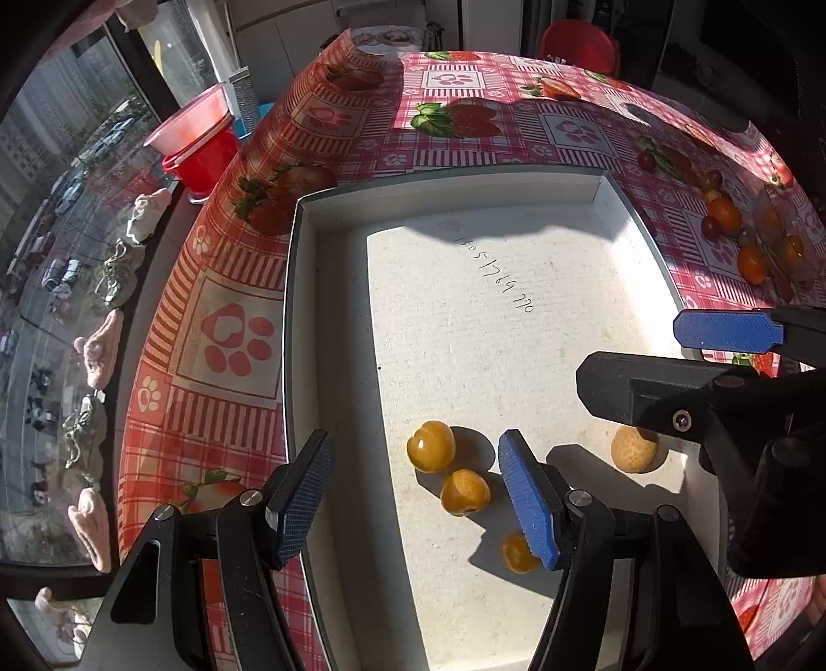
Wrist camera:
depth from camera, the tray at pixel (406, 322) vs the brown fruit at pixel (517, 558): farther
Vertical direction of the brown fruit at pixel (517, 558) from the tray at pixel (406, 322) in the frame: down
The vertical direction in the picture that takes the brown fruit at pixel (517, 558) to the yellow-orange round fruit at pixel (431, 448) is up.
